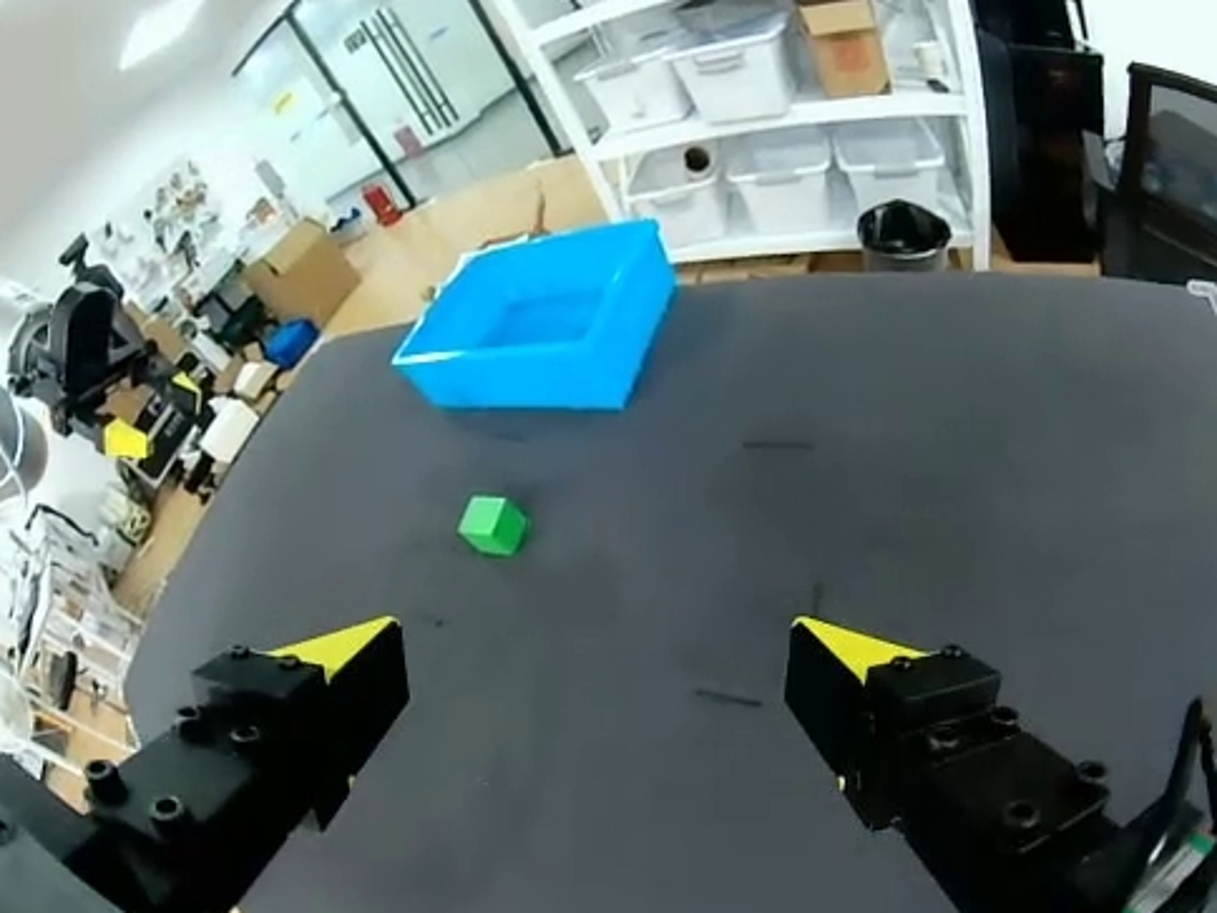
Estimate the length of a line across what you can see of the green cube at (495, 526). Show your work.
Real span ≈ 4.5 cm
Opposite edges: (465, 511), (523, 540)
Span in the image = sqrt((523 - 465)^2 + (540 - 511)^2) = 65 px
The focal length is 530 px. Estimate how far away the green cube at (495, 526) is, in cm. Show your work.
Distance from the camera = focal length * real span / span in the image = 530 * 4.5 / 65 = 36.7 cm
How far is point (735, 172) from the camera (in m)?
1.391
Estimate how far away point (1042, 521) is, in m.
0.219
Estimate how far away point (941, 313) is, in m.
0.338
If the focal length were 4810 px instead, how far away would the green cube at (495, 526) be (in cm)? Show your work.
Distance from the camera = focal length * real span / span in the image = 4810 * 4.5 / 65 = 333.0 cm
